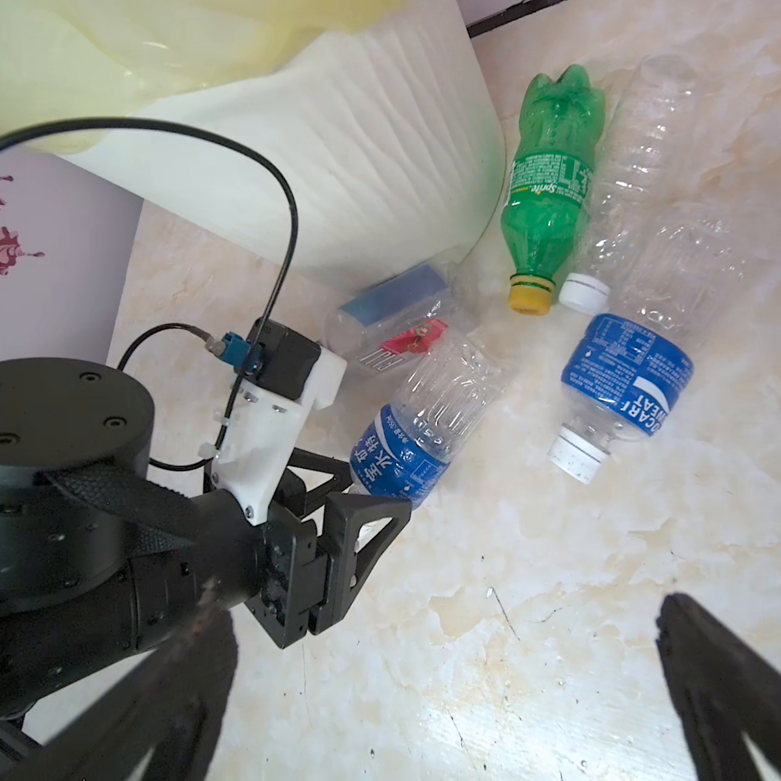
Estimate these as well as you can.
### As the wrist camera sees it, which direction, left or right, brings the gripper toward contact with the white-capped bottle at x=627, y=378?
right

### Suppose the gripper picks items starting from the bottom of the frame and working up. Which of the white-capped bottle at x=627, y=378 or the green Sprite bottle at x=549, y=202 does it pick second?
the green Sprite bottle

